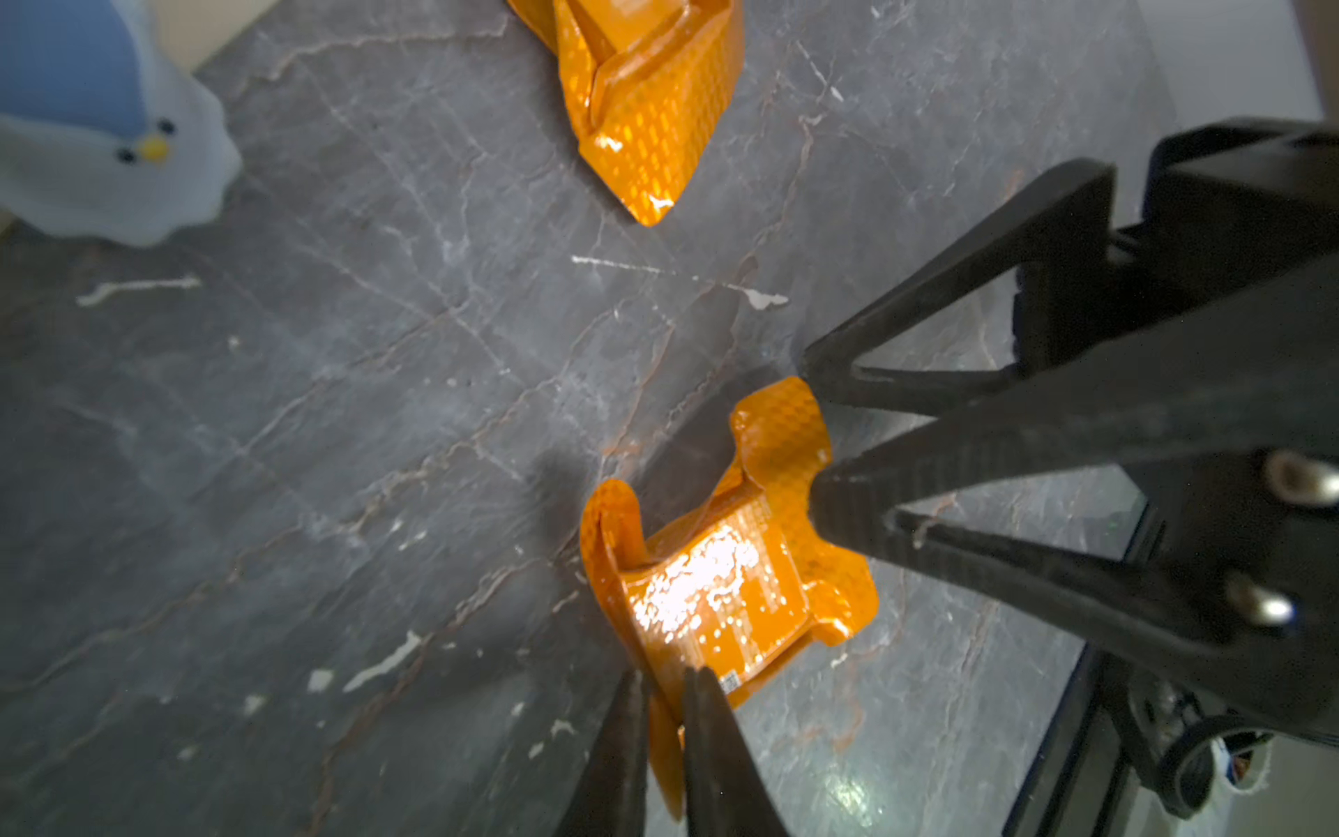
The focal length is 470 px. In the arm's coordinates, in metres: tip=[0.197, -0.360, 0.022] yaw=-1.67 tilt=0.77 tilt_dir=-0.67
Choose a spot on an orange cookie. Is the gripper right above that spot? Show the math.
Orange cookie: at (718, 586)
Going straight down, the gripper lands at: (665, 687)
Offset right in the picture ~ 0.011 m
Offset up in the picture ~ 0.018 m
Picture right, in the arm's axes = (cos(yaw), sin(yaw)) = (cos(-1.67), sin(-1.67)) = (-0.099, -0.995)
Picture up, in the arm's axes = (-sin(yaw), cos(yaw)) = (0.995, -0.099)
Move = offset right * picture right + offset up * picture up = 0.011 * (-0.099, -0.995) + 0.018 * (0.995, -0.099) = (0.017, -0.013) m
New position = tip + move = (0.197, -0.360) + (0.017, -0.013) = (0.214, -0.373) m
Distance to move = sqrt(0.017**2 + (-0.013)**2) = 0.021 m
Lined up (within 0.02 m)? 0.021 >= 0.02, so no
